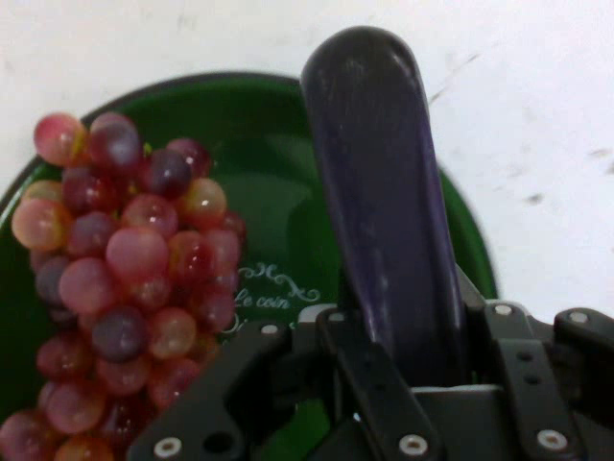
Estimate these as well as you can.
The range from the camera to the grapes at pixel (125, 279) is 209 mm.
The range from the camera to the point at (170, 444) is 104 mm.
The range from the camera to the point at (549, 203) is 278 mm.
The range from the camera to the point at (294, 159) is 266 mm.
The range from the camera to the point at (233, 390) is 122 mm.
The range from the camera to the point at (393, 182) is 159 mm.
